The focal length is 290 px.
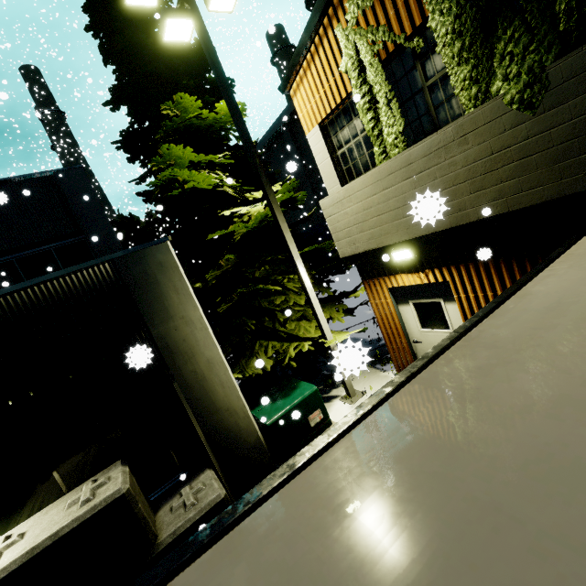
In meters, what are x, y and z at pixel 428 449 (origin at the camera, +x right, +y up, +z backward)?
(0.39, -0.46, -0.86)

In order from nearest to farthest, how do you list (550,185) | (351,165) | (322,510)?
1. (322,510)
2. (550,185)
3. (351,165)

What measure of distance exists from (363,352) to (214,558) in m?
0.80

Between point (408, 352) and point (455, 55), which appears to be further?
point (408, 352)

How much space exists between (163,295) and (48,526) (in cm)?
336

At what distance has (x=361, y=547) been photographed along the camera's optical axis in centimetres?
66

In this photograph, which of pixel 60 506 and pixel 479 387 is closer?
pixel 479 387

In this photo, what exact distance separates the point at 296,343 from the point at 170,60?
850cm

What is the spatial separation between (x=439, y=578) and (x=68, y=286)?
570cm

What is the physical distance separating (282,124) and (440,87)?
89.6 ft

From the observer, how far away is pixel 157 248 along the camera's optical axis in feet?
17.0

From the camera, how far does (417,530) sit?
25.5 inches

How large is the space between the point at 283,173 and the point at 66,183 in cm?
2470

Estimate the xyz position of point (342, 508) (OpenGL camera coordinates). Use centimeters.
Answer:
(13, -56, -76)

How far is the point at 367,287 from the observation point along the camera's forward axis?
7395 mm

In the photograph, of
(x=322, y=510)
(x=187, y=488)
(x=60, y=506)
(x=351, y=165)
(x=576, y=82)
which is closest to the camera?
(x=322, y=510)

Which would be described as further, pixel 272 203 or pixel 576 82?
pixel 272 203

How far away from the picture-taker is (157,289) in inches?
203

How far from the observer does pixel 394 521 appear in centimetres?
69

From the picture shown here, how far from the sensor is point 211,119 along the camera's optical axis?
8.00 metres

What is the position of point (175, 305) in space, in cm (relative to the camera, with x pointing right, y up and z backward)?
(-212, -22, -528)

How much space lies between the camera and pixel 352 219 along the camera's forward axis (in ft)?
21.6

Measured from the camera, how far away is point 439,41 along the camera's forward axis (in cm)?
407
